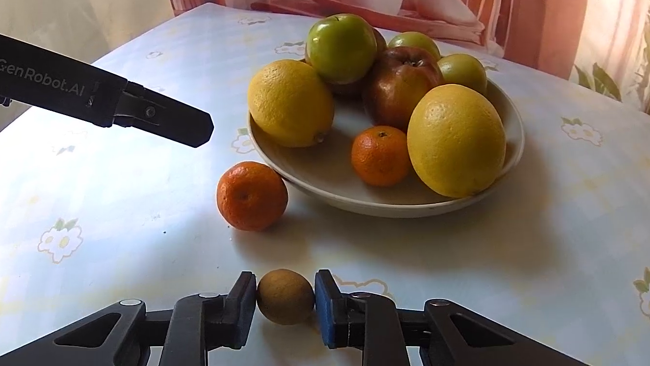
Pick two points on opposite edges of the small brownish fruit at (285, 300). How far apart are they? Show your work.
True size ~ 2.1 cm
Edges: (285, 269), (285, 324)
Apparent size = 324 - 269 = 55 px
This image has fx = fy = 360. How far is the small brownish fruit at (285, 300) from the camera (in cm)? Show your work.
Distance = focal length * true size / apparent size = 360 * 2.1 / 55 = 13.7 cm
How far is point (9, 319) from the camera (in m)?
0.178
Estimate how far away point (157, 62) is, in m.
0.409
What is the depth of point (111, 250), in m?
0.210
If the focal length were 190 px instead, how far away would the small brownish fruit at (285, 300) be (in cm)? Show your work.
Distance = focal length * true size / apparent size = 190 * 2.1 / 55 = 7.3 cm
